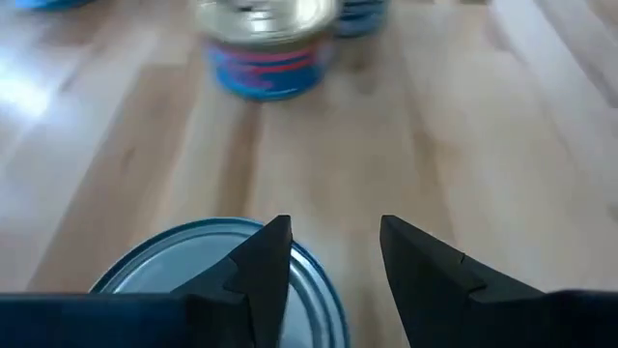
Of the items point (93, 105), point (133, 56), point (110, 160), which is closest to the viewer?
point (110, 160)

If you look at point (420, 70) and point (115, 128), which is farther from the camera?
point (420, 70)

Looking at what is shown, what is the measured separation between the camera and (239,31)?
0.160 metres

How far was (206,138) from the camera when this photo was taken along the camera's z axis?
0.569ft

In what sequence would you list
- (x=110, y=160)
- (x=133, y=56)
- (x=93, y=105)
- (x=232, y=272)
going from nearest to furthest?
(x=232, y=272) → (x=110, y=160) → (x=93, y=105) → (x=133, y=56)

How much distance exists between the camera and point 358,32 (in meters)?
0.228

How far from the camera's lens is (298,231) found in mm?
146

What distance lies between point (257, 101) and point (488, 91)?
0.149 meters

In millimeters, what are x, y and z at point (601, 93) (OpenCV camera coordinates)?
(193, -55, 206)

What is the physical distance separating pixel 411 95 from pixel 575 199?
10.4cm

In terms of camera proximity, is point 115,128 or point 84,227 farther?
point 115,128

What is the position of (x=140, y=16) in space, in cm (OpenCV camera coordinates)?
(-12.9, -12.1, 23.4)

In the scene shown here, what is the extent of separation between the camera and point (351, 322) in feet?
0.413

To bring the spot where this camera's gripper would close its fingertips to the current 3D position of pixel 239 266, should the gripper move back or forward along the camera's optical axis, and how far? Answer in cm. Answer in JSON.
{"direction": "back", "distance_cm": 4.1}

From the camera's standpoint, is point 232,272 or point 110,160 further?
point 110,160

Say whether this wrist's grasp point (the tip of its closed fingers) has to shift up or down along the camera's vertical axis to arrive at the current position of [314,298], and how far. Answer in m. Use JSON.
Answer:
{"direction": "down", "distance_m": 0.026}

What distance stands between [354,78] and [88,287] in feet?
0.593

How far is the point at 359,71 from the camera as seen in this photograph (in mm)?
209

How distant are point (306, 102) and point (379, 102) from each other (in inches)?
1.76

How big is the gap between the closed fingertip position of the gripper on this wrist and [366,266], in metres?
0.038

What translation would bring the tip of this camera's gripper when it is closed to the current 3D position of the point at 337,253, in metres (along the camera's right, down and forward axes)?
(0.002, 0.016, 0.032)

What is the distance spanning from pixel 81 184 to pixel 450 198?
0.186 meters

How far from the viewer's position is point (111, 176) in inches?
6.23

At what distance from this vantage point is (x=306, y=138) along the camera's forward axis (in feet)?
0.578

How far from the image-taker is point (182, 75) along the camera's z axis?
20.1cm

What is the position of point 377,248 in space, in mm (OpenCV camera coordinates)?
(30, 33, 143)
